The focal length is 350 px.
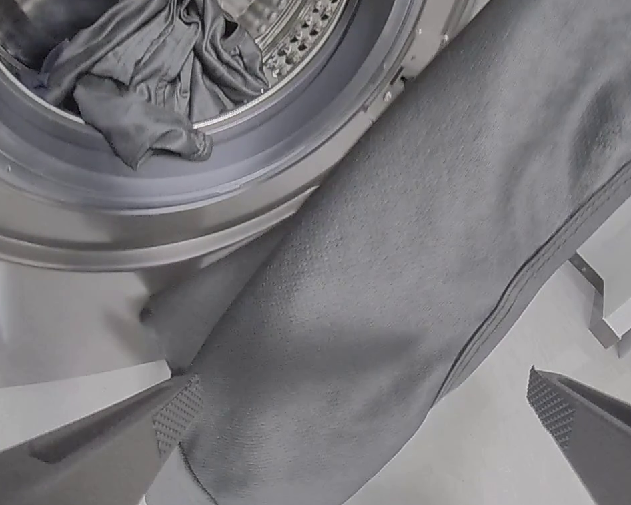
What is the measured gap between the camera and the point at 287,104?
0.980 ft

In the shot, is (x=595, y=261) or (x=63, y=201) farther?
(x=595, y=261)

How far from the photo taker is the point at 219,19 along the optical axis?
29.7 centimetres

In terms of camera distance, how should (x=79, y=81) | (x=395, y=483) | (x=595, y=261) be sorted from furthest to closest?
(x=595, y=261) → (x=395, y=483) → (x=79, y=81)

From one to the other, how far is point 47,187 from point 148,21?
187 mm

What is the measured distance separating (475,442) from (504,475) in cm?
9.9

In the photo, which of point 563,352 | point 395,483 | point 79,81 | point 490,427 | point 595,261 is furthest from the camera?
point 595,261

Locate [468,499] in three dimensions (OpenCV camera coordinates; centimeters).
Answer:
(26.0, 45.8, 52.4)

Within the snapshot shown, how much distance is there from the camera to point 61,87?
229 mm

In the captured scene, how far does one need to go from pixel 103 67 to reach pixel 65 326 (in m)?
0.24

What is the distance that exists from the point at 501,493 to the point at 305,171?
2.328 ft

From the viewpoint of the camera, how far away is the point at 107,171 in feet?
0.74

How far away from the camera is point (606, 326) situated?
1.36 metres

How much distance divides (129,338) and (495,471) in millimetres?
702

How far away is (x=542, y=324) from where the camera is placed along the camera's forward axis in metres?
1.18

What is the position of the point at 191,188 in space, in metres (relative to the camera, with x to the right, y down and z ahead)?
(-0.099, -0.049, 0.264)

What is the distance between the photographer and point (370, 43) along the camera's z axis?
0.24 m

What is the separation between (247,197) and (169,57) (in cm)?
15.6

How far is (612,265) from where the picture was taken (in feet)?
6.00

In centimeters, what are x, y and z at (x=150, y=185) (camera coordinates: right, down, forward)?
(-12.5, -4.8, 24.6)

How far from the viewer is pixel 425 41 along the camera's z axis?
0.26m

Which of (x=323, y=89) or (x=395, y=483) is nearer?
(x=323, y=89)

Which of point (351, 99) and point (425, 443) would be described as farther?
point (425, 443)
